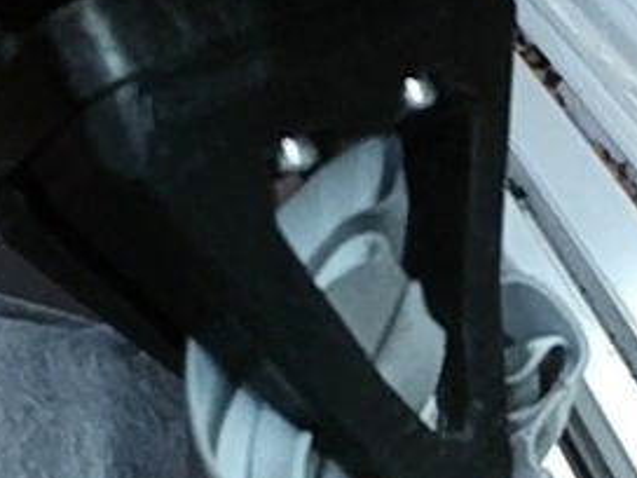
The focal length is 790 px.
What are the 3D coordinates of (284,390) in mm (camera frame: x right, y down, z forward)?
(-4, 17, 90)

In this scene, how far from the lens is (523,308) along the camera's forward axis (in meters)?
0.129

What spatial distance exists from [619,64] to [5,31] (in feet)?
0.649

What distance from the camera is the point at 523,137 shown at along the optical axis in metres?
0.215

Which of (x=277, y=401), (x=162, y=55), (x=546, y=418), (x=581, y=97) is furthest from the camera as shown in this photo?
(x=581, y=97)

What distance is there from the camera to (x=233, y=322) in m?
0.083

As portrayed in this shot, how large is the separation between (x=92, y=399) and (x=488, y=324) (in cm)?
8.6

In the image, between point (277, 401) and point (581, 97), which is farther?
point (581, 97)

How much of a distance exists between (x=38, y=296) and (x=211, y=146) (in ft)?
0.426

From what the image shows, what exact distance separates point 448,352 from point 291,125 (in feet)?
0.151

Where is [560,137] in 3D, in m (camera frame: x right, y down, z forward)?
(0.068, -0.029, 0.214)

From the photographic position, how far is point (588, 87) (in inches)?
8.89

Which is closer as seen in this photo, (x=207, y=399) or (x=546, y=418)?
(x=207, y=399)

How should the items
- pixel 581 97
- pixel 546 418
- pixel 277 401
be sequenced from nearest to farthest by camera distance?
pixel 277 401 → pixel 546 418 → pixel 581 97

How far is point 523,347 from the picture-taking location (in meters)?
0.129

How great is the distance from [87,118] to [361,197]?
0.174 ft

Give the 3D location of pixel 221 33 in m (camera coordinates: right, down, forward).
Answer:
(-0.010, -0.020, 0.076)

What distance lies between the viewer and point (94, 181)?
7.5cm

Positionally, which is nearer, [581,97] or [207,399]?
[207,399]

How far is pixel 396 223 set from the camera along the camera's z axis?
117mm

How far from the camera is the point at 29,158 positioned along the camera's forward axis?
8.1cm

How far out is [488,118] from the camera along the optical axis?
10.5 cm
